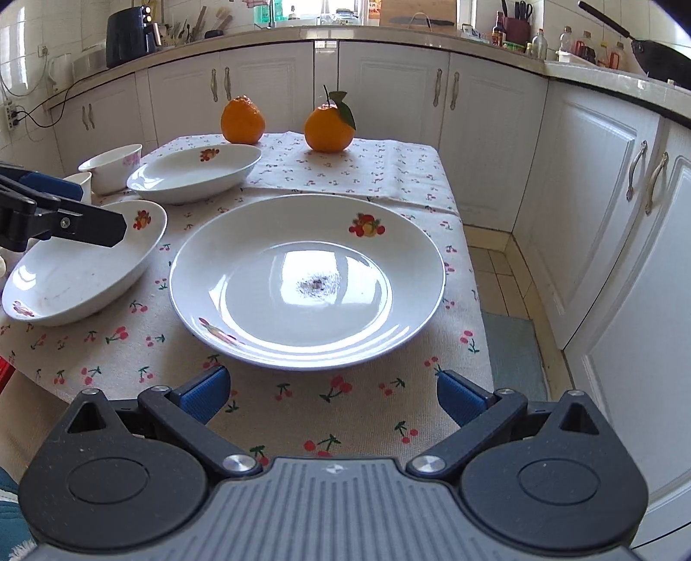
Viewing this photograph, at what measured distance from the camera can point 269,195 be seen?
35.0cm

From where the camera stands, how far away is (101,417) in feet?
0.202

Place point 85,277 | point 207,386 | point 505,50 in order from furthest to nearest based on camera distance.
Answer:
1. point 505,50
2. point 85,277
3. point 207,386

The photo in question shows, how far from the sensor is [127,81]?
0.969m

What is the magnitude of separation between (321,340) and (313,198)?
14.0 centimetres

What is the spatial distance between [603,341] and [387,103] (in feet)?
3.238

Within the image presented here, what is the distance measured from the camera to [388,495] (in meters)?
0.046

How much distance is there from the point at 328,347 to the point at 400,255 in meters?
0.095

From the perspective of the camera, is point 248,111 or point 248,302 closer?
point 248,302

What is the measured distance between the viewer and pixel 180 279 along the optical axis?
0.626ft

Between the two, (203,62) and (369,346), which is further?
(203,62)

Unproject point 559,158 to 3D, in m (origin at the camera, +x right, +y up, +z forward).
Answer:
(0.715, 0.442, 0.772)

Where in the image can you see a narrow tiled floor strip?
(501, 276)

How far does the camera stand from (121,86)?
3.240 feet

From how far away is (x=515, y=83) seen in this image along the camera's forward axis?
31.52 inches

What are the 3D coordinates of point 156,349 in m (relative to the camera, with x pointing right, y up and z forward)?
(-0.114, -0.034, 0.182)

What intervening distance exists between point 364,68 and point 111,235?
3.574 feet

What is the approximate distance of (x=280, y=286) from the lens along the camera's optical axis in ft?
0.731
